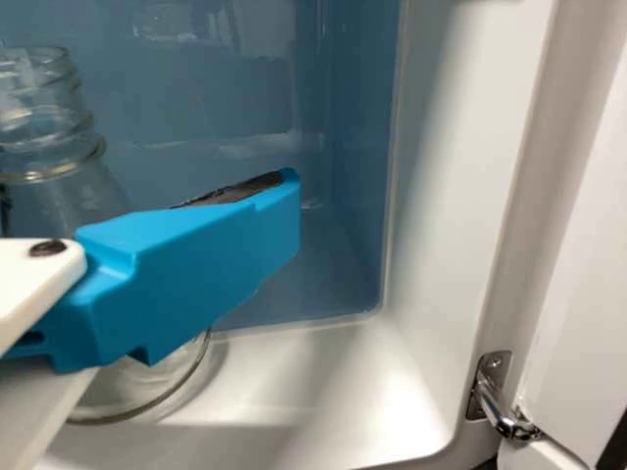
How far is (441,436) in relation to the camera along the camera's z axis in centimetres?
16.7

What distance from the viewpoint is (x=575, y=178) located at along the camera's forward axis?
106 millimetres

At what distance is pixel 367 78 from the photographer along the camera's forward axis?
0.659 feet

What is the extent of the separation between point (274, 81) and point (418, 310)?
0.600 feet

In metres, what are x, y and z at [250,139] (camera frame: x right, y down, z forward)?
(-0.042, -0.068, 0.302)

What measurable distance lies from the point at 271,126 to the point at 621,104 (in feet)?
0.762

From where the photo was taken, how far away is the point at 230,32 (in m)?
0.261

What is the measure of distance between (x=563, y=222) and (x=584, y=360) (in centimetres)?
3.8

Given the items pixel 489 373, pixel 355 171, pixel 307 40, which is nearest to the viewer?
pixel 489 373

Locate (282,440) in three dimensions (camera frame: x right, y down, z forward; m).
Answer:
(-0.011, 0.083, 0.174)

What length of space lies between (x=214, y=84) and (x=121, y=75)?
0.055 metres

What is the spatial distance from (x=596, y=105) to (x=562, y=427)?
92mm

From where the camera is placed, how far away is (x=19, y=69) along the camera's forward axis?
153 millimetres

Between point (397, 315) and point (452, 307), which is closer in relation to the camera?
point (452, 307)

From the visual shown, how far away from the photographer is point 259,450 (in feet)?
0.561

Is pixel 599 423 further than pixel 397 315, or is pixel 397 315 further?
pixel 397 315

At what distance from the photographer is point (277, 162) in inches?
12.42

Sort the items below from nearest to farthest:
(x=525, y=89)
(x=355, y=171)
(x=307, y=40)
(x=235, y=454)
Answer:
(x=525, y=89), (x=235, y=454), (x=355, y=171), (x=307, y=40)

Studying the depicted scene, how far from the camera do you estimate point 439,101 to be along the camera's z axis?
0.140 metres

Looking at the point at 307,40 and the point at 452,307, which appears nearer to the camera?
the point at 452,307

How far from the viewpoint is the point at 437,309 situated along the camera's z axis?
162mm

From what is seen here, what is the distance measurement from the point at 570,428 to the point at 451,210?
0.073 metres

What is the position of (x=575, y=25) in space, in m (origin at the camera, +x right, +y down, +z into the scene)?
(0.057, -0.045, 0.093)
